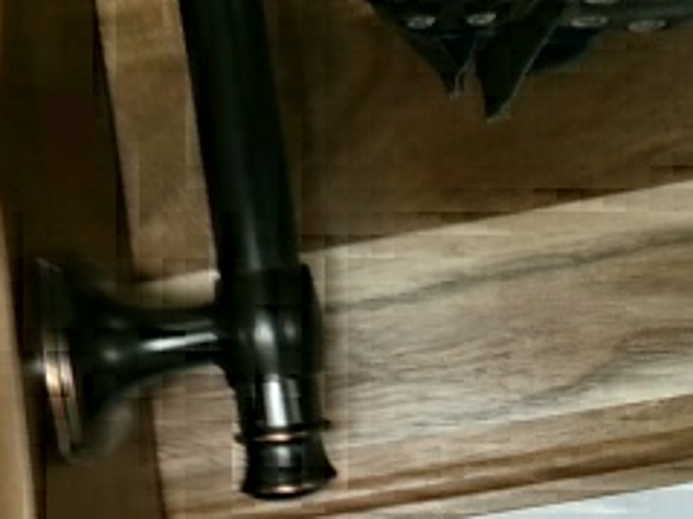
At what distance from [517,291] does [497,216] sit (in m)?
0.025

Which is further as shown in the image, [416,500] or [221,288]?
[416,500]

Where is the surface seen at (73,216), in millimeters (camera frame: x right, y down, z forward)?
(-75, -12, 243)

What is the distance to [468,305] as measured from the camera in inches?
11.33

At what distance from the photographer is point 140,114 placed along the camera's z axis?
29.6 cm

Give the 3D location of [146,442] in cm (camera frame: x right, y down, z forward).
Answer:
(-6.2, 5.7, 27.7)

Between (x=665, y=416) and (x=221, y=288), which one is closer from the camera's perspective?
(x=221, y=288)

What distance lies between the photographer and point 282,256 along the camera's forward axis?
22.1 cm

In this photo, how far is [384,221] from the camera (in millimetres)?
291

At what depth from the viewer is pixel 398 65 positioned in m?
0.294

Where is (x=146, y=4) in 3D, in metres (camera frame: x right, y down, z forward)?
(-0.068, -0.086, 0.299)

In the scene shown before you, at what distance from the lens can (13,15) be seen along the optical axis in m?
0.221

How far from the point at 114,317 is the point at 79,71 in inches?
3.74

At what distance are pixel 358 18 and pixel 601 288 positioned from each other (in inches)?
4.62

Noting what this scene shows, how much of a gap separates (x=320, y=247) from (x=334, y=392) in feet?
0.154

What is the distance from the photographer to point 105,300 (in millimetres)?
220

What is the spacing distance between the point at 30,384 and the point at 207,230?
4.19 inches

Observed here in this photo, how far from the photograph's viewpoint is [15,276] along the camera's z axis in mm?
197

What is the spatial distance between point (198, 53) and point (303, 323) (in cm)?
7.4

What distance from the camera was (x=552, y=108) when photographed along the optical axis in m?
0.291
